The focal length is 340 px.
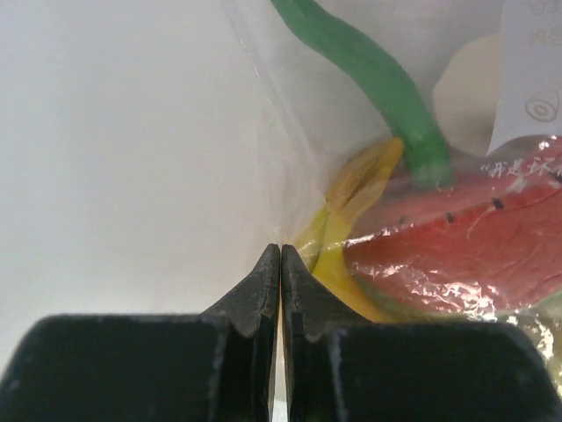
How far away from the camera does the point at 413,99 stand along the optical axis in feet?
0.60

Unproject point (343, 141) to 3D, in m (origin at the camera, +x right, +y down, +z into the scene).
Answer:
(0.033, -0.038, 0.192)

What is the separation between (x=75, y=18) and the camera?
0.17 metres

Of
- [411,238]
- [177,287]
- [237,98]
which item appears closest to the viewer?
[411,238]

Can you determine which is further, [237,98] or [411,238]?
[237,98]

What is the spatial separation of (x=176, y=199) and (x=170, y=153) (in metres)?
0.03

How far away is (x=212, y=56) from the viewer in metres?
0.18

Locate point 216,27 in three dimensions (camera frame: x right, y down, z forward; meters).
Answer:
(-0.035, -0.095, 0.178)

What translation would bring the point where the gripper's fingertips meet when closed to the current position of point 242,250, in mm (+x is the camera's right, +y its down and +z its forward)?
(-23, 7, 59)

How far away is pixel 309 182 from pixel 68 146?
13.7cm

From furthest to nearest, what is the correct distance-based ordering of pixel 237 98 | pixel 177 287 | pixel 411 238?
pixel 177 287, pixel 237 98, pixel 411 238

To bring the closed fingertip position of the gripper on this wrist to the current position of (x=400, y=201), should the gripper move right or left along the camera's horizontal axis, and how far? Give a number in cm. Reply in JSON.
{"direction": "right", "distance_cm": 6.1}

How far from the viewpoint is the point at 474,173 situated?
0.566 feet

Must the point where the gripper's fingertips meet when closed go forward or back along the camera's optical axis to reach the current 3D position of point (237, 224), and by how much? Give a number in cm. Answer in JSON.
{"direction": "forward", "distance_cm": 5.5}

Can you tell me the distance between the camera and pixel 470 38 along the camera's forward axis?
181mm

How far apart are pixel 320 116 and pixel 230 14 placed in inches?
2.75

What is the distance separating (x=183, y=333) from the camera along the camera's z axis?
0.03 metres

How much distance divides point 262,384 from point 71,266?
7.67 inches

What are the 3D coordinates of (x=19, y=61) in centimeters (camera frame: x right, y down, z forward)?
(-13.9, -7.8, 17.9)

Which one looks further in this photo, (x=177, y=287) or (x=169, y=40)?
(x=177, y=287)

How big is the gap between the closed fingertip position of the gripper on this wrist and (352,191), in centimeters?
5.8

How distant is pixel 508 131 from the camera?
6.95 inches

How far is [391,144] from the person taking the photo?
184 millimetres

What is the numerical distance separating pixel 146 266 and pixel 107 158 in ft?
0.22

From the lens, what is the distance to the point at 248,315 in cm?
7.5

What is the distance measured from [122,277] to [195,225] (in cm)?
5.8

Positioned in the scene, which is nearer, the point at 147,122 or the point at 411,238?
the point at 411,238
